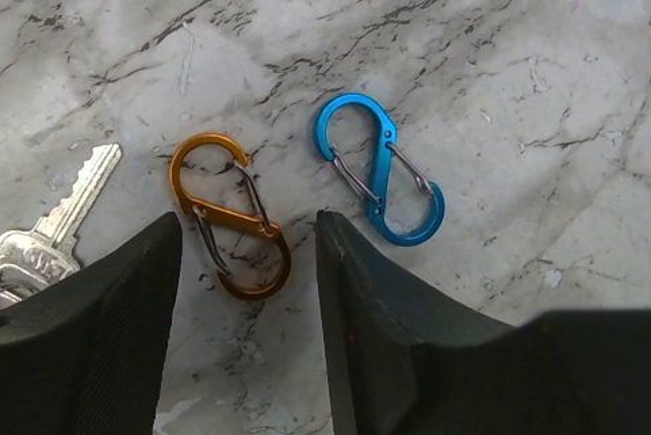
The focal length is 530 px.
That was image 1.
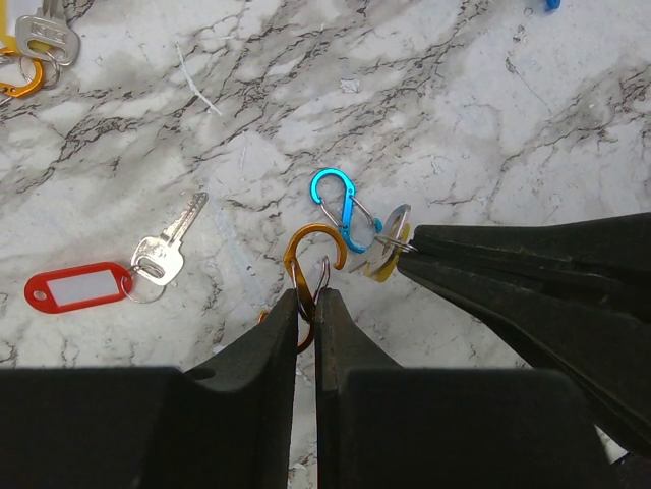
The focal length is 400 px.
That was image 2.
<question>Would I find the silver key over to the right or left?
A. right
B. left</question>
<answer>B.</answer>
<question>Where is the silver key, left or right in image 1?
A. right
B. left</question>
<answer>B.</answer>
